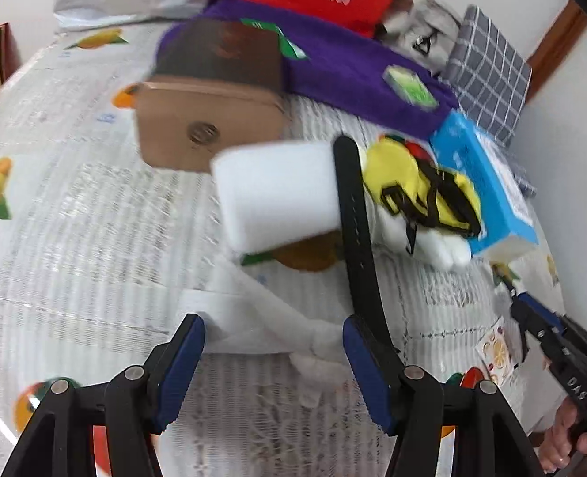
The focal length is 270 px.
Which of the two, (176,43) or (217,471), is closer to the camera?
(217,471)

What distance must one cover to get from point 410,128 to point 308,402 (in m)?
0.284

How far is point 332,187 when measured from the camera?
143 mm

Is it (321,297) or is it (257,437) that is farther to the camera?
(321,297)

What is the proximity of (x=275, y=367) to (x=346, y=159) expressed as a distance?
0.382 ft

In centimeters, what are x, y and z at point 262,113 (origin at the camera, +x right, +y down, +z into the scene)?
(-1.5, -6.4, 12.8)

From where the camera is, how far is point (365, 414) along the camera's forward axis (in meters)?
0.127

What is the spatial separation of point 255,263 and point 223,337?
0.045 m

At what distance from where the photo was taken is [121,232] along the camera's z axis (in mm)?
127

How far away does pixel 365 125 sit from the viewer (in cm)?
25.1

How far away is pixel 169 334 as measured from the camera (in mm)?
114

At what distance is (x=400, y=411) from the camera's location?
2.38 inches

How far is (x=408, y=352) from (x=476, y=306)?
0.100 meters

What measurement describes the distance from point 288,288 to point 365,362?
68mm

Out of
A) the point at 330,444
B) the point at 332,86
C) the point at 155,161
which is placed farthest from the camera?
the point at 332,86

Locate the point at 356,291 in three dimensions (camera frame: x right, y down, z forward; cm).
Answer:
(3.6, 2.9, 14.9)

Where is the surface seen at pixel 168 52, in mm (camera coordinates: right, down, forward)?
(-72, -113, 122)

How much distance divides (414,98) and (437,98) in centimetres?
5.9

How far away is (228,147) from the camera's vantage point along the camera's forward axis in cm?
14.6

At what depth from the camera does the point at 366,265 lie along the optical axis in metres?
0.152

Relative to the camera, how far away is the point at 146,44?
21.6 centimetres

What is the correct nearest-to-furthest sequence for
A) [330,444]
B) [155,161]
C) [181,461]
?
1. [181,461]
2. [330,444]
3. [155,161]

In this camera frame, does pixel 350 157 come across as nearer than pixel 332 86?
Yes
